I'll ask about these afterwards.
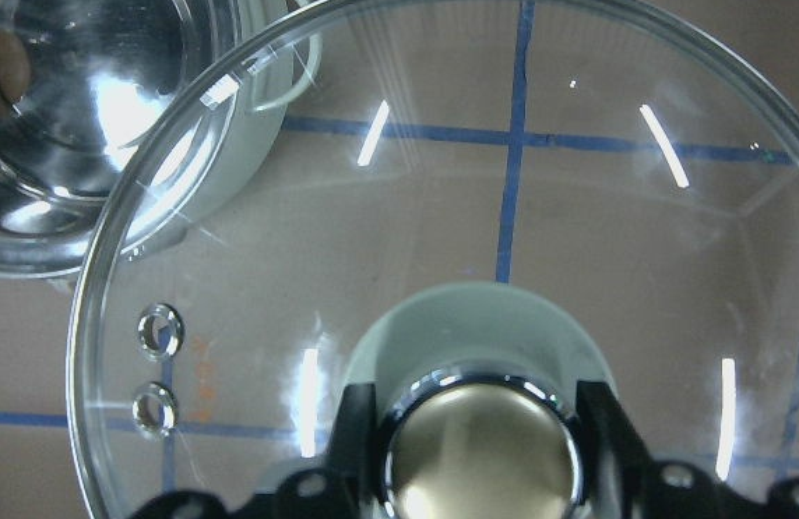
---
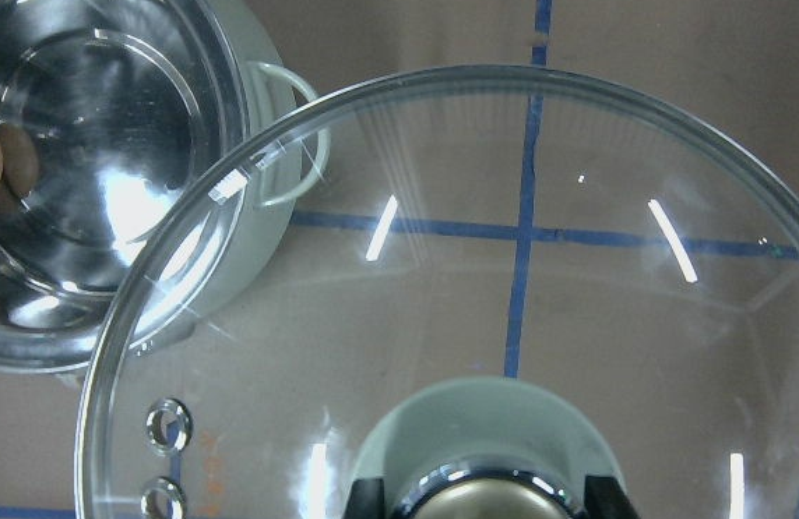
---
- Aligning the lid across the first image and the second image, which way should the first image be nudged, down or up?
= down
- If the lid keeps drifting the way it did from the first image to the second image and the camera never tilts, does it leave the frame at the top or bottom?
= bottom
